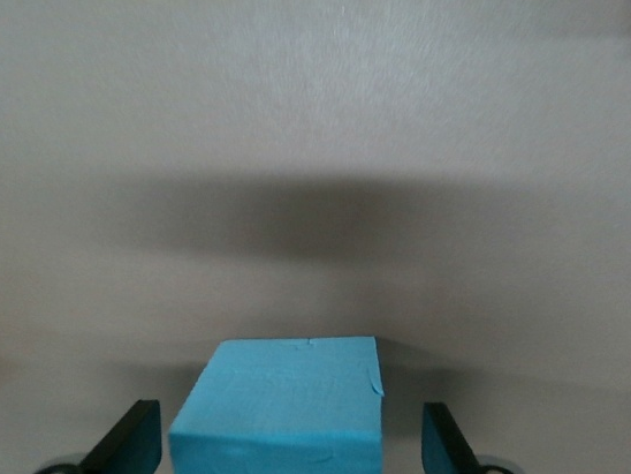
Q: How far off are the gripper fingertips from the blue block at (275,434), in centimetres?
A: 4.0 centimetres.
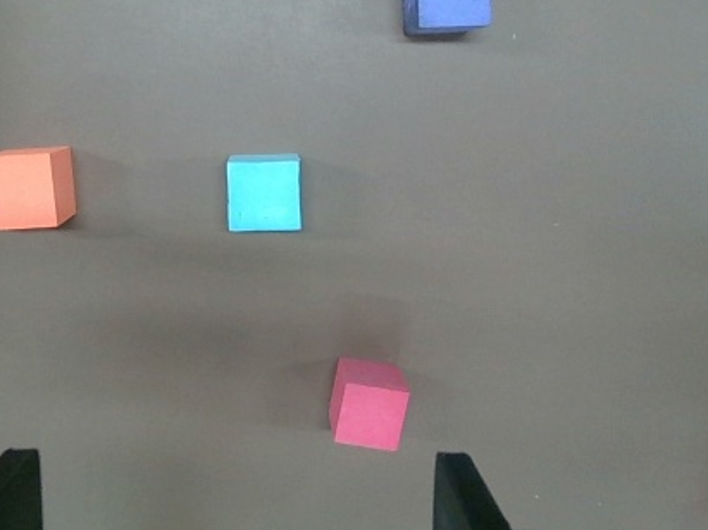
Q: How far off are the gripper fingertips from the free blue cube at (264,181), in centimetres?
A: 40.3 centimetres.
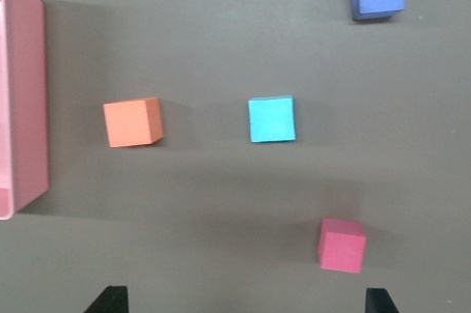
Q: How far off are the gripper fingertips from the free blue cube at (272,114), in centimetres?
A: 41.1 centimetres.
